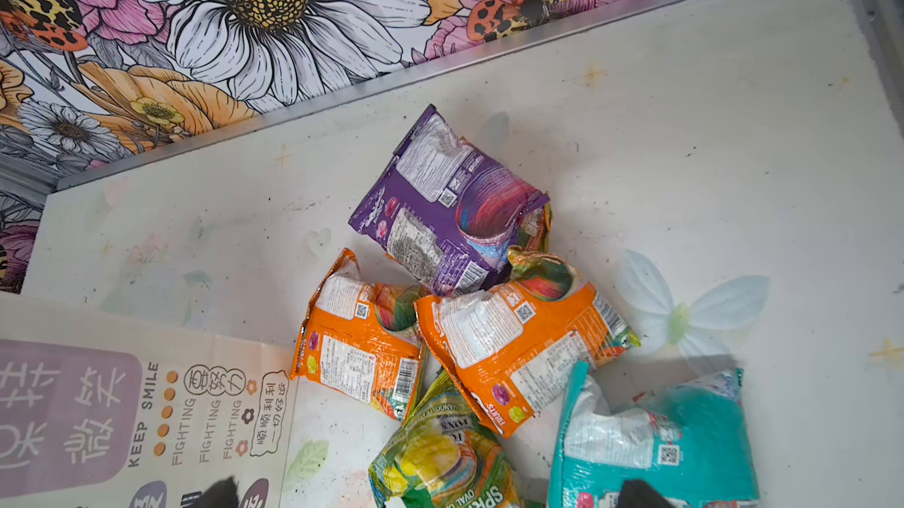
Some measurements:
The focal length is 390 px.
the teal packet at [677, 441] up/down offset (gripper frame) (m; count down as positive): +0.108
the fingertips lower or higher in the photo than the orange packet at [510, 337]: lower
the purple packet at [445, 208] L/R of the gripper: right
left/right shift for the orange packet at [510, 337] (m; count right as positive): +0.063
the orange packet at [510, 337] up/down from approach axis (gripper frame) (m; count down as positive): +0.076
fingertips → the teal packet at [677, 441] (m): 0.224
